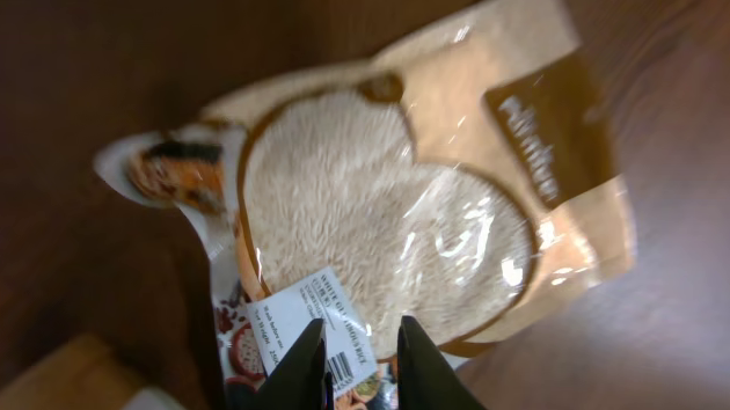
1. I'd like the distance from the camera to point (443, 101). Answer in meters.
Approximately 0.183 meters.
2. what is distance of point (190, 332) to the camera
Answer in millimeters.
Depth: 154 millimeters.
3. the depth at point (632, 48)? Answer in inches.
The camera is 9.3 inches from point (632, 48).
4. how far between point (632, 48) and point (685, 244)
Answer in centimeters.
Looks like 12.7 centimeters.
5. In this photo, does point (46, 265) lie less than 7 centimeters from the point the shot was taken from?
No.
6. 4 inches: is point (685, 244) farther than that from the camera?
Yes.
